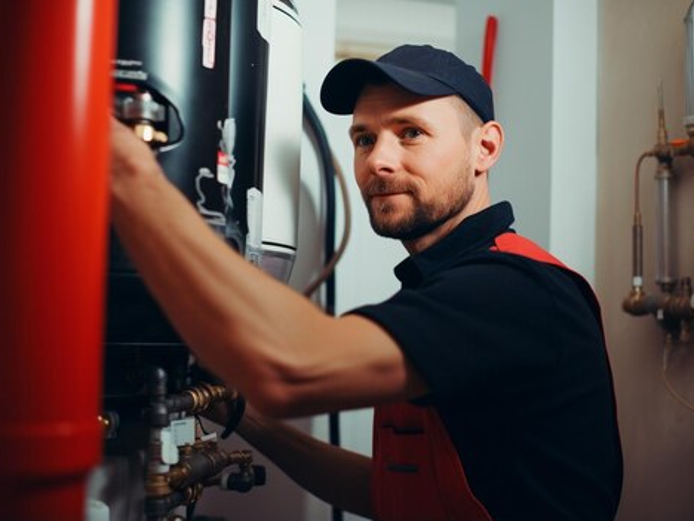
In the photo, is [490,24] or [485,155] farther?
[490,24]

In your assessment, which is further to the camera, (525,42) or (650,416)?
(525,42)

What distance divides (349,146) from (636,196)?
2.03 feet

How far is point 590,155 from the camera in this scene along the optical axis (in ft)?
6.10

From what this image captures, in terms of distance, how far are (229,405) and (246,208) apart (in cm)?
40

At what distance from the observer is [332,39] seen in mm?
1591

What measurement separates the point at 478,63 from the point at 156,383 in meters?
1.56

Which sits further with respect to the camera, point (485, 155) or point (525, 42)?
point (525, 42)

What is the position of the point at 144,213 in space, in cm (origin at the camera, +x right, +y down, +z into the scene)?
(-17, -4, 69)

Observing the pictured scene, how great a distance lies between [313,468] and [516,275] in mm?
635

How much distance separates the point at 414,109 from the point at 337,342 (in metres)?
0.59

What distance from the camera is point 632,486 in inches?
65.9

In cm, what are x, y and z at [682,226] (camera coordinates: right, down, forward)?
(67, -7, 156)

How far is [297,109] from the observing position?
1.25 meters

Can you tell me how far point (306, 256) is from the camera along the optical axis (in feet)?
5.15

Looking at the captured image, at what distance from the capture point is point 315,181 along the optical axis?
157cm

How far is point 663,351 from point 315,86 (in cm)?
88

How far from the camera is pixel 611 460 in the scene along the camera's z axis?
3.72ft

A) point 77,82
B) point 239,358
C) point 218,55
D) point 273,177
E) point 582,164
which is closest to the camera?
point 77,82

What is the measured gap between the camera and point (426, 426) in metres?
1.12

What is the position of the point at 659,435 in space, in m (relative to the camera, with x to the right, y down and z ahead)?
(0.63, 0.36, 1.60)

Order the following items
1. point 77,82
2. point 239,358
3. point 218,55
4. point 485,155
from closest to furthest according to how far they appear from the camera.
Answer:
point 77,82
point 239,358
point 218,55
point 485,155

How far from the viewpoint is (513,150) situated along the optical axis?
198cm
